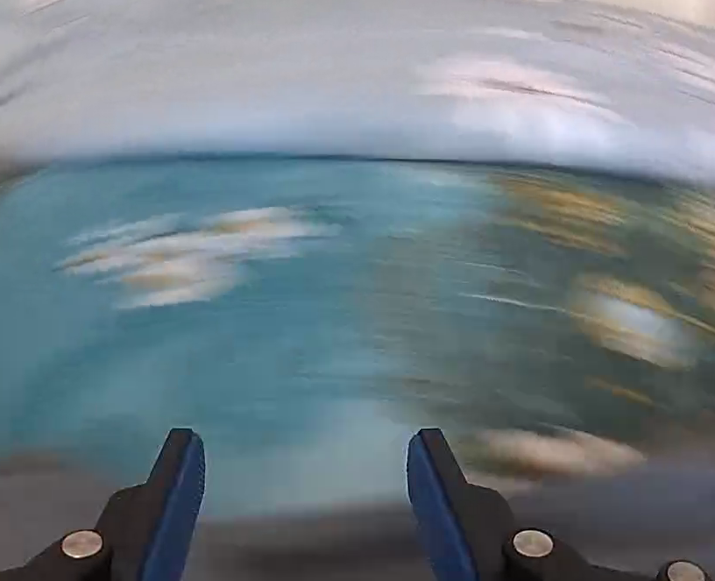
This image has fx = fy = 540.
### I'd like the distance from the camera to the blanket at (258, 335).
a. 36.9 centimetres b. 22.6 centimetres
a.

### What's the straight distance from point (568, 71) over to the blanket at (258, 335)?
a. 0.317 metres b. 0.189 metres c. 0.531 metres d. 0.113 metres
c.

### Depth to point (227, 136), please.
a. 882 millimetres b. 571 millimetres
b.

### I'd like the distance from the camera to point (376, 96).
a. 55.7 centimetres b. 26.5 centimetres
a.

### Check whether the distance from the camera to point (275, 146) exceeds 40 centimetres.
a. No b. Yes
b.

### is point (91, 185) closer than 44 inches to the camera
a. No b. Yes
b.

